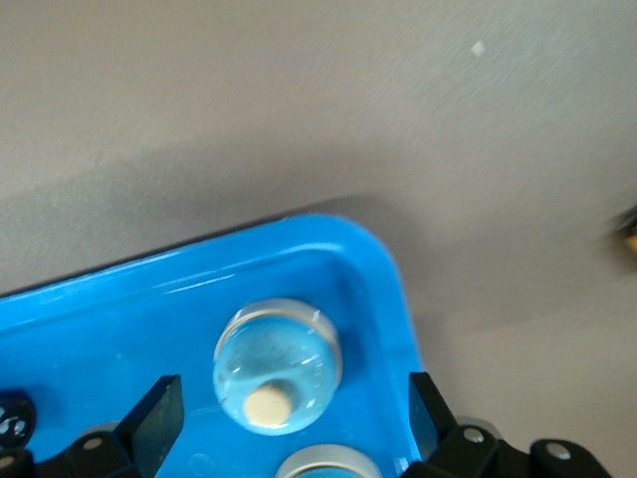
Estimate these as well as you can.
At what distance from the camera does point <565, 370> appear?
20.5 centimeters
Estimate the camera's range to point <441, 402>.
12.3 centimeters
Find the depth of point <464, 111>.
17.4 centimeters
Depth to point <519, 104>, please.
17.2 centimeters
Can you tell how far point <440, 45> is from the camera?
16.8 centimeters
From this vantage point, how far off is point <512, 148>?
17.7 centimeters
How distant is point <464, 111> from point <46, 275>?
22.9 centimeters
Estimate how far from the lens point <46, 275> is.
20.6 centimeters
